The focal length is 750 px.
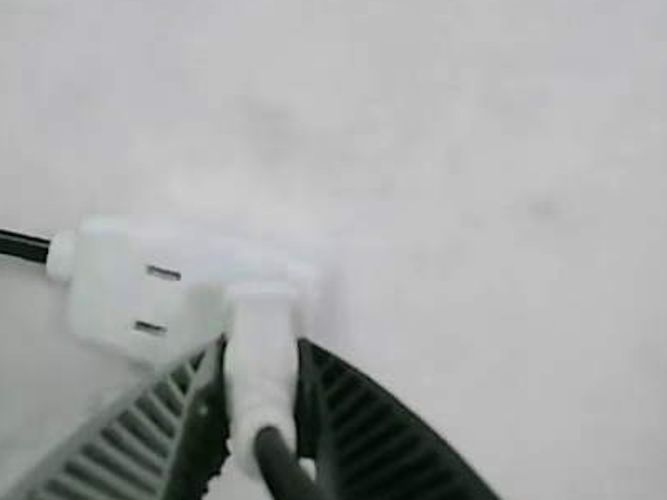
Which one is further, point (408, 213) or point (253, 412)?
point (408, 213)

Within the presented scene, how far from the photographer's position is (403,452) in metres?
0.102

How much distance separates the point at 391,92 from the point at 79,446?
0.095 m

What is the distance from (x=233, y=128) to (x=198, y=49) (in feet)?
0.061

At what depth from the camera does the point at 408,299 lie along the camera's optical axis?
16.8 cm

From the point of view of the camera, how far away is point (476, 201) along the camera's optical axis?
16.2 centimetres

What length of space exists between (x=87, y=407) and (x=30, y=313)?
2.7cm

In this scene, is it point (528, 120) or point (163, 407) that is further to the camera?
point (528, 120)

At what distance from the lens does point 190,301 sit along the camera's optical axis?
16.4cm

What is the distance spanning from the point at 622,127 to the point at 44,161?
12.5 centimetres

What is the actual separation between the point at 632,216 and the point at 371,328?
6.0 cm

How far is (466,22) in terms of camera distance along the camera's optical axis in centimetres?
15.3

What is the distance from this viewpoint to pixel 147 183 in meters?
0.167

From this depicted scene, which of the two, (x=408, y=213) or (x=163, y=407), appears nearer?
(x=163, y=407)

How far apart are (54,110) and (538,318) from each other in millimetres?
117

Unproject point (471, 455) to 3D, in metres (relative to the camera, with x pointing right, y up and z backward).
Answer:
(0.031, -0.047, -0.176)

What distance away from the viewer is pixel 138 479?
95 millimetres

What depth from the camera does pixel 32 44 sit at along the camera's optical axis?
16.1 cm

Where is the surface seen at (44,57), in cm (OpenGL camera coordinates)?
(-6.4, 4.3, -16.2)

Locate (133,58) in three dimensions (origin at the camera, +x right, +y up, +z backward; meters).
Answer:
(-0.043, 0.042, -0.161)

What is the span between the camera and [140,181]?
0.167m
